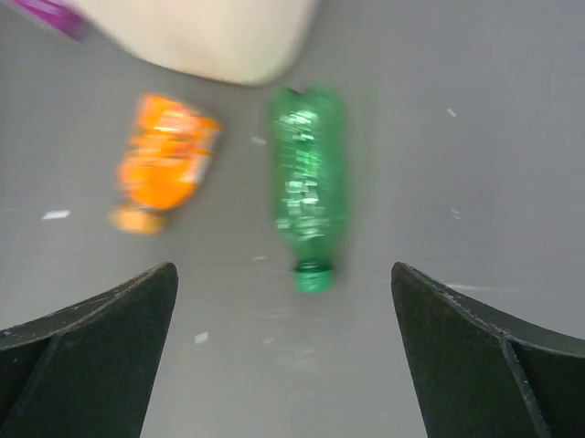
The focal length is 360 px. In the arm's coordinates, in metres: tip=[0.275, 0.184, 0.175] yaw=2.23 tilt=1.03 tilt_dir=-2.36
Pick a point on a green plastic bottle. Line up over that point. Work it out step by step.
Green plastic bottle: pixel (309, 209)
Going straight down, the gripper lands at: (319, 272)
Gap right in the picture ≈ -0.005 m
Gap up in the picture ≈ 0.046 m
Picture right, in the arm's axes = (cos(yaw), sin(yaw)) = (cos(2.23), sin(2.23)) = (-0.612, 0.790)
Picture up, in the arm's axes = (-sin(yaw), cos(yaw)) = (-0.790, -0.612)
Move = gap right × picture right + gap up × picture up = -0.005 × (-0.612, 0.790) + 0.046 × (-0.790, -0.612) = (-0.033, -0.032) m
New position = tip + move = (0.275, 0.184) + (-0.033, -0.032) = (0.242, 0.152) m
Length of the move = √((-0.033)² + (-0.032)²) = 0.046 m
Lined up already (within 0.02 m)? 0.046 ≥ 0.02, so no
